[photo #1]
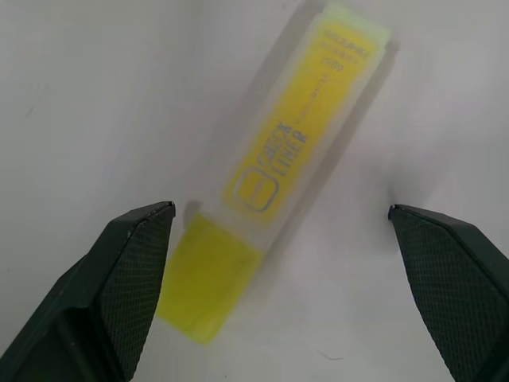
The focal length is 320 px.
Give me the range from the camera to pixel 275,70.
about 10.1 centimetres
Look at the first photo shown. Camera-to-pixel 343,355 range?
about 10.0 centimetres
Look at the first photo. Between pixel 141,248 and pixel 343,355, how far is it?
about 7.3 centimetres
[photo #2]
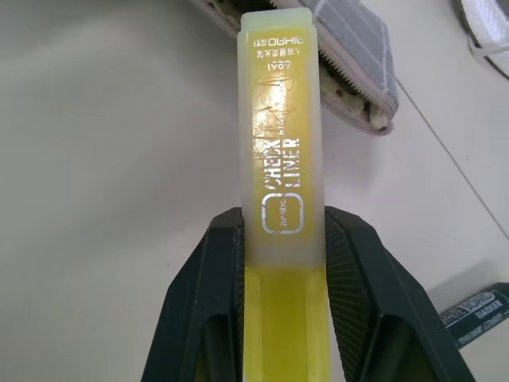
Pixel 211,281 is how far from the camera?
about 6.5 centimetres
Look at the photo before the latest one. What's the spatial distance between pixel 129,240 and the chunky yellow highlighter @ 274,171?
about 4.7 centimetres
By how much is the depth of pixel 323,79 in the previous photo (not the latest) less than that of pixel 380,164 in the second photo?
10.2 centimetres
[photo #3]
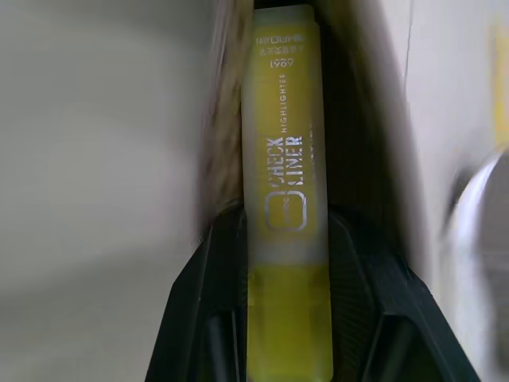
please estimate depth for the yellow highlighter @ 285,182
about 8.9 centimetres
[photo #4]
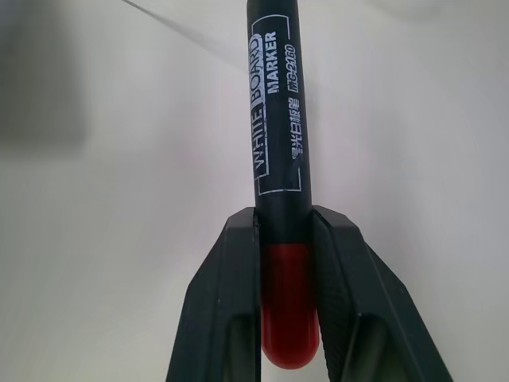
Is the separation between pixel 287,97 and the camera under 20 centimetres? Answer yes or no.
yes
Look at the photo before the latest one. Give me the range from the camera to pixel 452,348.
about 5.4 centimetres
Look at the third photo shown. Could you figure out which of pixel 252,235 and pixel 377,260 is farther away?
pixel 252,235
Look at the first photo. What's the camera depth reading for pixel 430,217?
about 8.1 centimetres
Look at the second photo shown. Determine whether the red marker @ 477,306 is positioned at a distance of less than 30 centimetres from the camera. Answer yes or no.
yes
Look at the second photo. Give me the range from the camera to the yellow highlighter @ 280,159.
about 9.1 centimetres
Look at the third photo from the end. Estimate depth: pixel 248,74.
about 9.7 centimetres
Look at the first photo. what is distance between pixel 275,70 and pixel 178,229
about 6.1 centimetres
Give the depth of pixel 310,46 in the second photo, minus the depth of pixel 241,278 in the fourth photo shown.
3.3 centimetres
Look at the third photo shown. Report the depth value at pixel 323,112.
about 9.0 centimetres
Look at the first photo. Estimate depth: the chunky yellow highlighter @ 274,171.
about 9.7 centimetres
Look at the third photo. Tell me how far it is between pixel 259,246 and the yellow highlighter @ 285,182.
about 1.9 centimetres
